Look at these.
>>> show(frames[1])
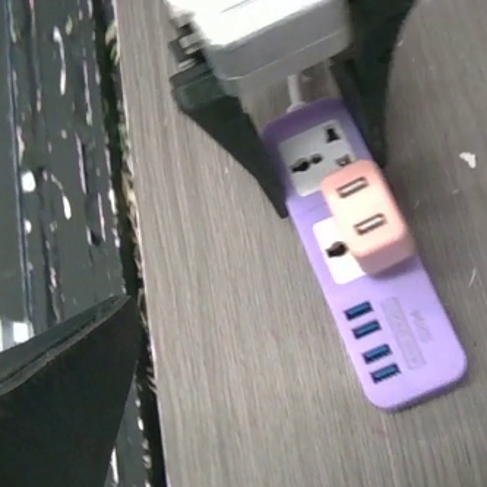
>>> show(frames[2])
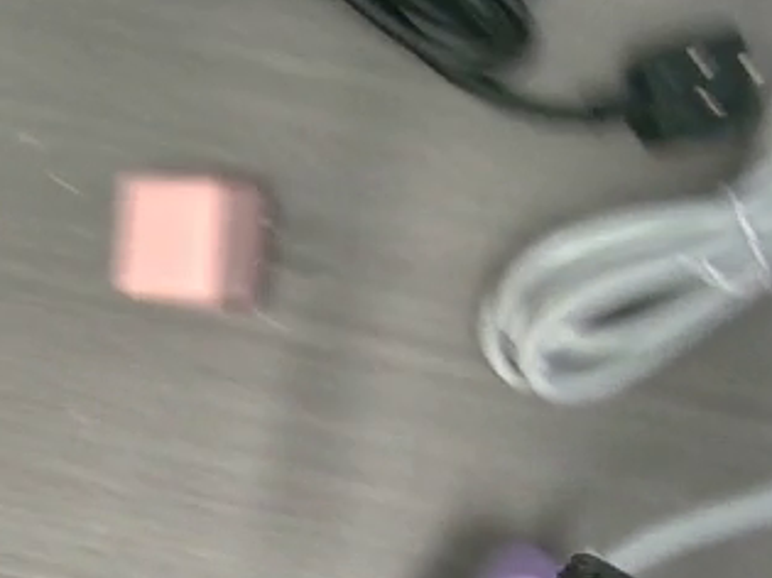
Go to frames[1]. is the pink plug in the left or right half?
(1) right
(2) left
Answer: 1
